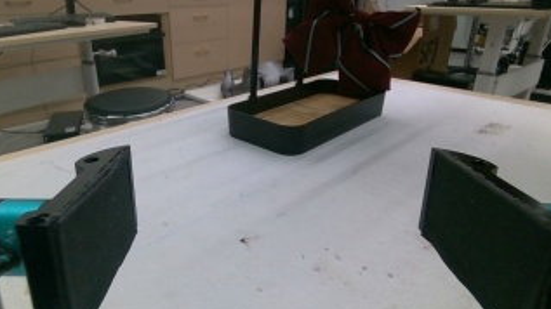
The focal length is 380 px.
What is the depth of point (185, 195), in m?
0.296
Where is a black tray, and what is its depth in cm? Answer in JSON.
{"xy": [285, 139], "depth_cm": 35.8}
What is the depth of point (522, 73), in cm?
207.0
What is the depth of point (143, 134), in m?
0.417
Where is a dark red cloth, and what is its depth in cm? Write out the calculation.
Location: (348, 40)
Edges: (303, 17), (393, 58)
Apparent size = √((393 - 303)² + (58 - 17)²) = 99 px
True size ≈ 12.0 cm
Depth = focal length × true size / apparent size = 380 × 12.0 / 99 = 46.1 cm
